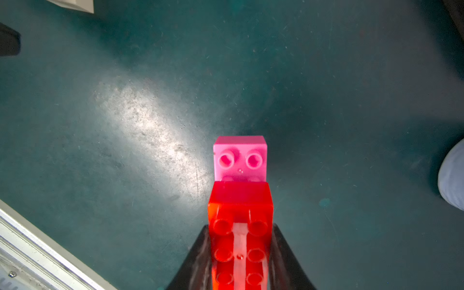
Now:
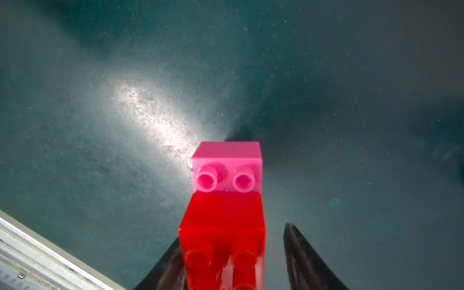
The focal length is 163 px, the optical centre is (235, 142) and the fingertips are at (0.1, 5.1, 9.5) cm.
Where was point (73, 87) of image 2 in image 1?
[100, 88]
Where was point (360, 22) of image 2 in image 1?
[344, 52]
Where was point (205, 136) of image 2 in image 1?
[213, 138]
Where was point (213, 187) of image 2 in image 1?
[230, 166]
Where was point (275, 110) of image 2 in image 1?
[275, 117]
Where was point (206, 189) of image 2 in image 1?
[225, 167]
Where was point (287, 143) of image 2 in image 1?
[285, 146]
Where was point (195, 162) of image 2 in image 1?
[217, 147]
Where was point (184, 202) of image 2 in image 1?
[188, 199]
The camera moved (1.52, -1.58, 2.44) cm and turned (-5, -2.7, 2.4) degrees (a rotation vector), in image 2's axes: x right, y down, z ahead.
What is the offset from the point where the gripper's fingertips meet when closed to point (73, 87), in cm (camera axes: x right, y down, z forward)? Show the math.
Match in image 1: (100, 88)
Lens distortion: small
Without the rotation = (100, 88) rotated by (5, 2.7, -2.4) degrees = (106, 80)
Shift in x = 106 − 73 = 33 px
Pixels from centre = 106 − 235 = -129 px
Depth = (focal length × move right − pixels from centre × move ahead) / shift = (163 × 1.52 − (-129) × 2.44) / 33 = (247.76 − (-314.76)) / 33 = 562.52 / 33 = 17.0 cm
Right of the camera ≈ -17.0 cm
Down from the camera ≈ -5.4 cm
From the fingertips = (right, down, depth) − fingertips = (-17.0, -5.4, 17.0) − (0.1, 5.1, 9.5) = (-17.1, -10.5, 7.5) cm
Between the fingers? no
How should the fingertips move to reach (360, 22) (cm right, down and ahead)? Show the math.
Match in image 1: (344, 52)
Lens distortion: small
Without the rotation = (344, 52) rotated by (5, 2.7, -2.4) degrees = (358, 24)
Shift in x = 358 − 360 = -2 px, too small to triangulate
Estimated depth ≈ 13.4 cm
Right of the camera ≈ 10.3 cm
Down from the camera ≈ -9.2 cm
From the fingertips = (right, down, depth) − fingertips = (10.3, -9.2, 13.4) − (0.1, 5.1, 9.5) = (10.2, -14.3, 3.9) cm
Between the fingers? no
